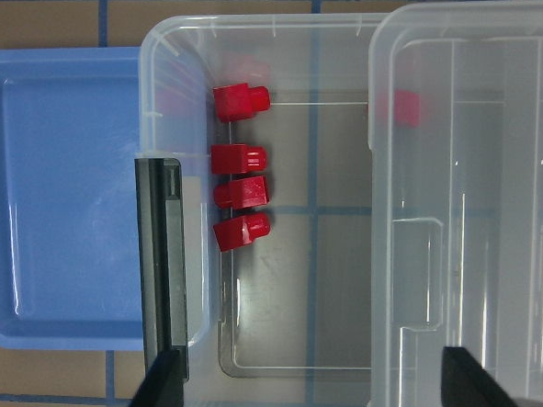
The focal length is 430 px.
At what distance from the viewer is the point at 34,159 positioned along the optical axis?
1.613ft

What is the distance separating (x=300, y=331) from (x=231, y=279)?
10.0cm

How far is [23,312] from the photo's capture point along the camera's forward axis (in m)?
0.507

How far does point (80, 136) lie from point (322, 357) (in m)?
0.377

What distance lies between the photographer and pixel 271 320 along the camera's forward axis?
0.493 m

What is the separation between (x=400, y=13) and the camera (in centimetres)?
27.6

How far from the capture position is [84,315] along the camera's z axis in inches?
19.85

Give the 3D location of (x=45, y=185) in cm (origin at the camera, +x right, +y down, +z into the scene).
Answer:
(-26.0, -2.1, 49.3)

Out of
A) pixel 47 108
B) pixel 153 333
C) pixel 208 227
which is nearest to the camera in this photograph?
pixel 153 333

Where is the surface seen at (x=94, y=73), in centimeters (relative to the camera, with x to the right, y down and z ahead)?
(-19.5, -14.3, 47.2)

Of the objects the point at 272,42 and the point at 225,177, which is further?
the point at 225,177

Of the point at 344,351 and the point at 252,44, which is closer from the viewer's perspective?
the point at 252,44

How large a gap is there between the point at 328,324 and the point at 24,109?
16.76 inches

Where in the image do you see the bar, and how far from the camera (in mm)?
(239, 156), 442 mm

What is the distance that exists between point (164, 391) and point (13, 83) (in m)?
0.484

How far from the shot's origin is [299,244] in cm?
48.6

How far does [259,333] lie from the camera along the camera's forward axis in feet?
1.624

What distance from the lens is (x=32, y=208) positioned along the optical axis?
0.496m
